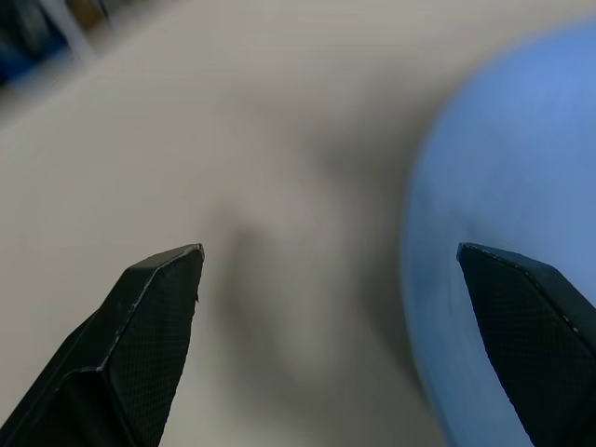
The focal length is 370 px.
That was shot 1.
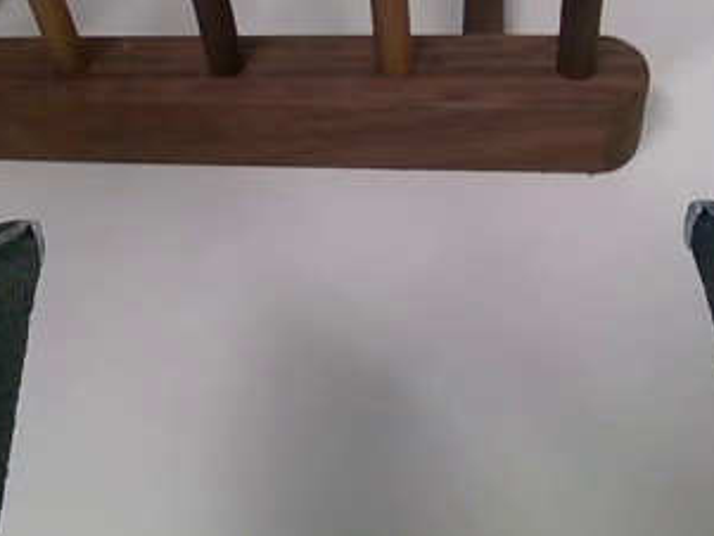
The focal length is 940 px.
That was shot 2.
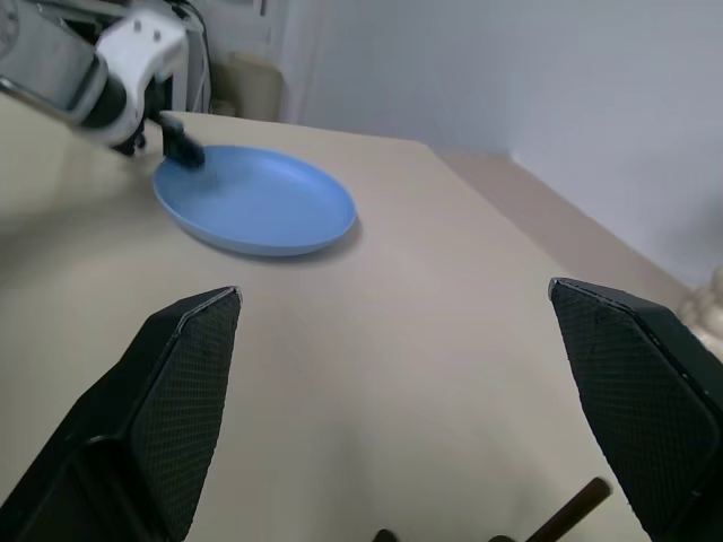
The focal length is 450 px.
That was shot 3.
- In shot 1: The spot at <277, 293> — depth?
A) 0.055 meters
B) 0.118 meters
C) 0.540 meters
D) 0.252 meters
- B)
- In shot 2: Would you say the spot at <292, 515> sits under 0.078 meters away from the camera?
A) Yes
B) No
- B)
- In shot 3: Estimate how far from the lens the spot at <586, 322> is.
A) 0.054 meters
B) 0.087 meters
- B)
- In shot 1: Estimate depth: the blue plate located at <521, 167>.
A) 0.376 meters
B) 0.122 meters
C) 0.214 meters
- B)
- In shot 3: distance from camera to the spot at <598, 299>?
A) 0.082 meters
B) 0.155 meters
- A)
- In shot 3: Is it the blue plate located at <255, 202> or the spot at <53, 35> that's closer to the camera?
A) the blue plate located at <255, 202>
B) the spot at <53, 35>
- B)
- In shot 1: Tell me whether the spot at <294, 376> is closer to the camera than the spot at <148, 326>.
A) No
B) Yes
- A)
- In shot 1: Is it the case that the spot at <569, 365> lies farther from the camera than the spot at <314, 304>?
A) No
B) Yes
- A)
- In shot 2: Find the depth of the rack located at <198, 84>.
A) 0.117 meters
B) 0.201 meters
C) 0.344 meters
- B)
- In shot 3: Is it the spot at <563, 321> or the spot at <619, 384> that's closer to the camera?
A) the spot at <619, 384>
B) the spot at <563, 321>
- A)
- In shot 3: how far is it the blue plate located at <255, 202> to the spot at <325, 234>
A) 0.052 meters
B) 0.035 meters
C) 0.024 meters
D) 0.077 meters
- D)
